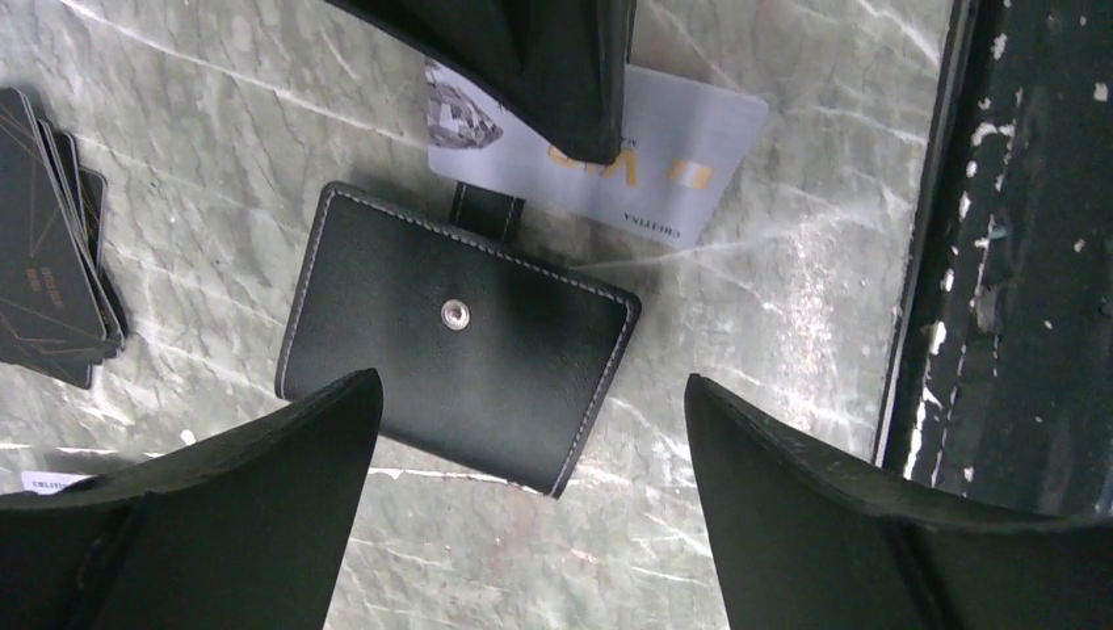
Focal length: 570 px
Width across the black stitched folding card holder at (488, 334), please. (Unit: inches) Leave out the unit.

4.1

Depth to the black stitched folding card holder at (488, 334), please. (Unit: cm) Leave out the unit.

18.0

